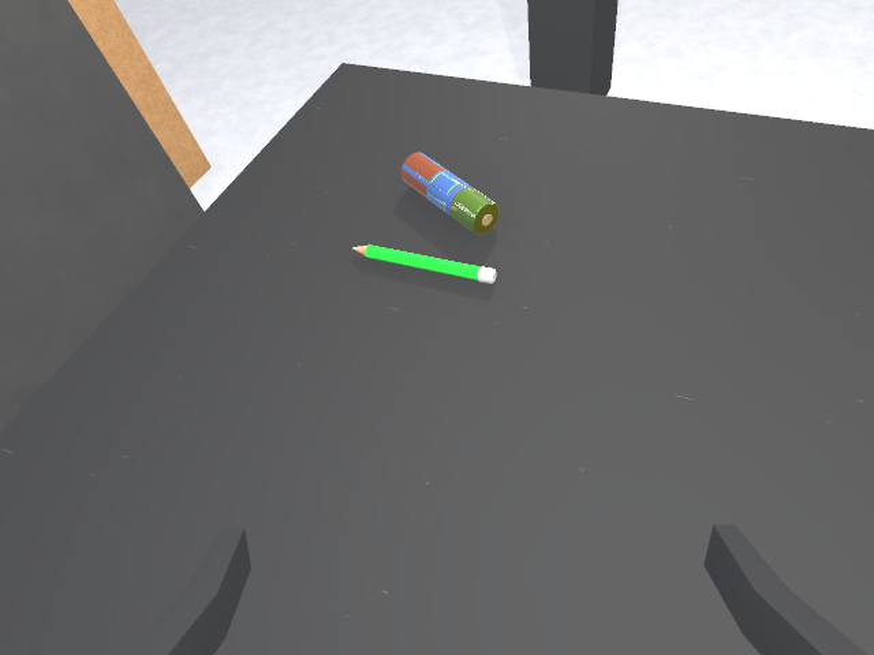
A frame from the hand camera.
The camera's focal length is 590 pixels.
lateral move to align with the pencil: Left 1.1 centimeters
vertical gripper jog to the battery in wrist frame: Up 3.2 centimeters
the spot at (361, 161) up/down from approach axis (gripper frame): Up 4.1 centimeters
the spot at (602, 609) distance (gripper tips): 12.3 centimeters
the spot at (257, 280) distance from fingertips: 26.6 centimeters
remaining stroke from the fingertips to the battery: 24.6 centimeters
